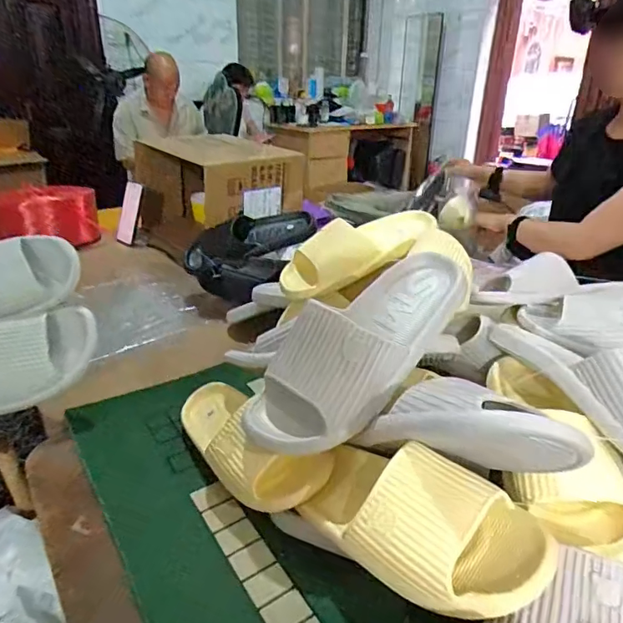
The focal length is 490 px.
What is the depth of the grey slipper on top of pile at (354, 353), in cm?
51.3
